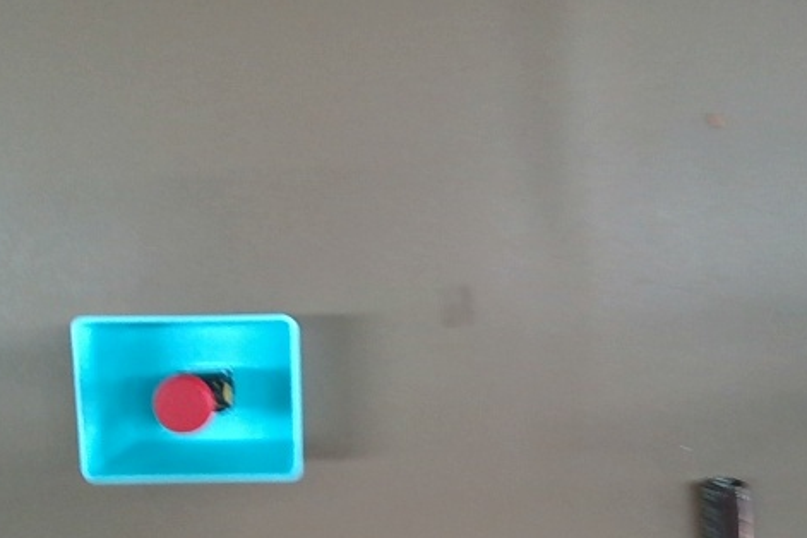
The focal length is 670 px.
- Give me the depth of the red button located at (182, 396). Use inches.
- 16.7 in.
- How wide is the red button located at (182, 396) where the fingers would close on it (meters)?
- 0.038 m.
